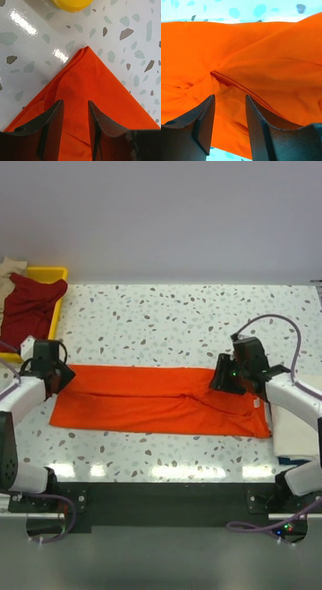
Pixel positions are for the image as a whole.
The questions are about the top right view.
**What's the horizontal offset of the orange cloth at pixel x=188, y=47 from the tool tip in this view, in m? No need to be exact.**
Left 0.06 meters

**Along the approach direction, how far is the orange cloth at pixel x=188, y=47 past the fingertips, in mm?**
83 millimeters

